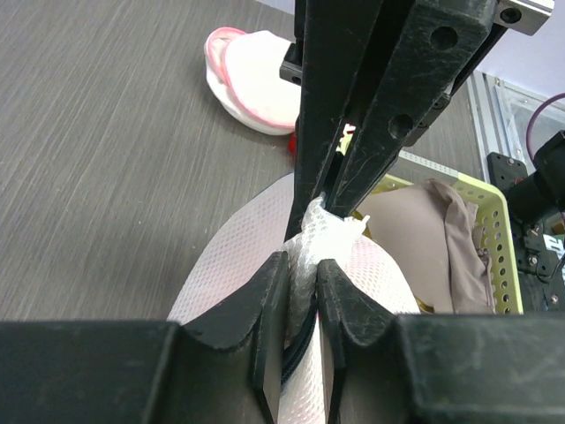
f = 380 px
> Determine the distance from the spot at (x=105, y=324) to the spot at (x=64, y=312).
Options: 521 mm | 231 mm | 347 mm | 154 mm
347 mm
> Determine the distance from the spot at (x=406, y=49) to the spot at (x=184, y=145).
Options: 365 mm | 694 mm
365 mm
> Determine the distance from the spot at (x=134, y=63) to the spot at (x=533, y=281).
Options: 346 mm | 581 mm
581 mm
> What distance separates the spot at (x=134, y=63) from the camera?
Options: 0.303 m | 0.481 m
0.481 m
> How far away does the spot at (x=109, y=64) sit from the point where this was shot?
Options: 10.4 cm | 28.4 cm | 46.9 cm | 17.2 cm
46.9 cm
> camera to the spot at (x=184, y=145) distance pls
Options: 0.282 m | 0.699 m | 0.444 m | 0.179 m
0.444 m
